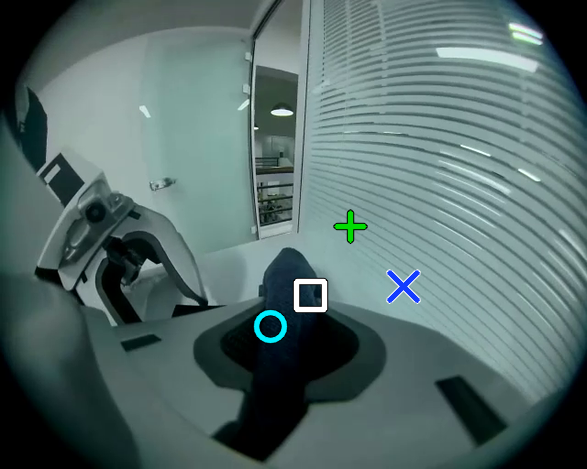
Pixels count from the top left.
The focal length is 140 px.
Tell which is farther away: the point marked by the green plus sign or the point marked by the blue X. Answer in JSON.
{"value": "point marked by the green plus sign"}
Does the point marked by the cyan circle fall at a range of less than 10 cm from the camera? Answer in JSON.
{"value": true}
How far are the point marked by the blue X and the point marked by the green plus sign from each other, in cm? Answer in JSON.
{"value_cm": 21.1}
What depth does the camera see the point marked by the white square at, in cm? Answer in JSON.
{"value_cm": 7.0}
